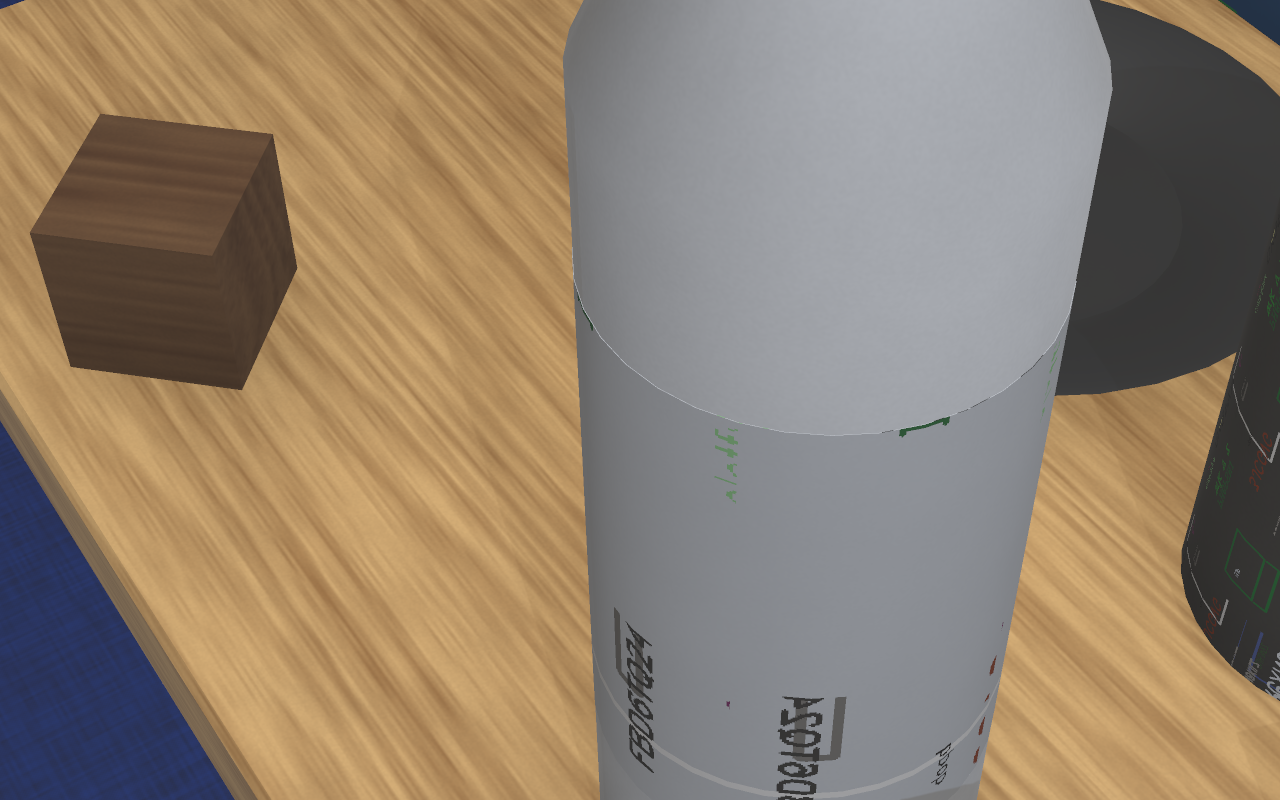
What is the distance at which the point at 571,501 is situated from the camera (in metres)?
0.477

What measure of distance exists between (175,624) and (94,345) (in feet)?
0.277

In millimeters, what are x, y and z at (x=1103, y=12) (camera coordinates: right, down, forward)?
(130, -109, 579)

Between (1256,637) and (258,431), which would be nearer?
(1256,637)

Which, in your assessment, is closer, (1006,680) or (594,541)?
(594,541)

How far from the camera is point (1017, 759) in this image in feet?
1.401

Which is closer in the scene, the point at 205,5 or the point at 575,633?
the point at 575,633

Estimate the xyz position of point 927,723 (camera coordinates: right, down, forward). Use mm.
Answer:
(48, 54, 347)

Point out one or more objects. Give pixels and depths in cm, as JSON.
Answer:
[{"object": "block", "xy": [167, 250], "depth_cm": 47.2}]

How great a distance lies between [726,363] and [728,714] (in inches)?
3.21

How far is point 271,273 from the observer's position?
513 mm

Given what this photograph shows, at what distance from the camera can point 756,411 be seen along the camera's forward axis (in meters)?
0.286

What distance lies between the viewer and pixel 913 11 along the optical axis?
0.250 m

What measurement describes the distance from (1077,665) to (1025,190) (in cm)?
20.2

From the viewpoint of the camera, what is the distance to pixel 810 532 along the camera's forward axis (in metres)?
0.303

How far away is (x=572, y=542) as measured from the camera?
1.538 ft

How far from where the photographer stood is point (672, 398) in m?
0.293

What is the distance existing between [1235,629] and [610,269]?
201 millimetres
